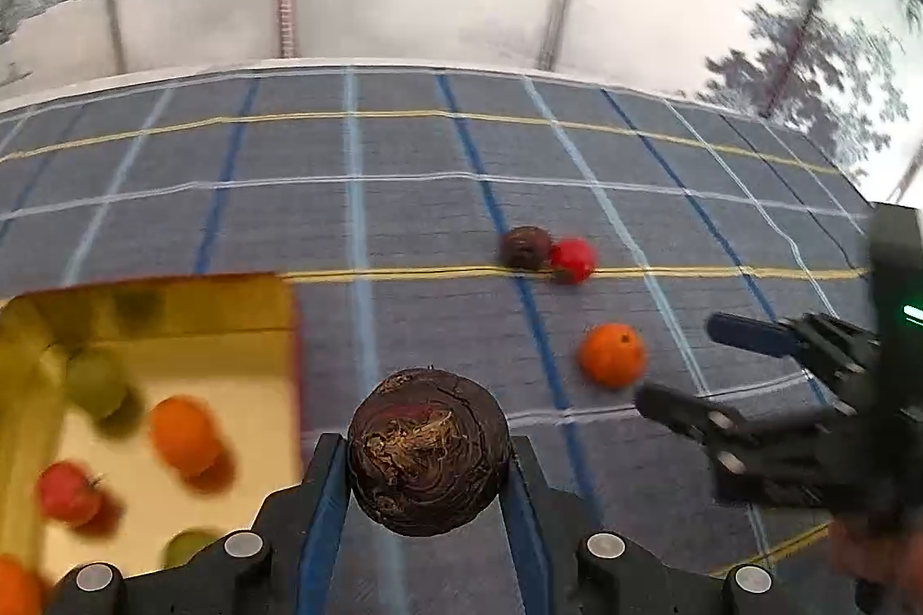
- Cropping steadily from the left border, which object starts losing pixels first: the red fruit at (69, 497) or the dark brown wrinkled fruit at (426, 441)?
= the red fruit
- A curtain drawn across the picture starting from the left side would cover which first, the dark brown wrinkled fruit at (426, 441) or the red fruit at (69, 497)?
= the red fruit
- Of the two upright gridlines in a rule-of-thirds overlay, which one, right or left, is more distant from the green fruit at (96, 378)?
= right
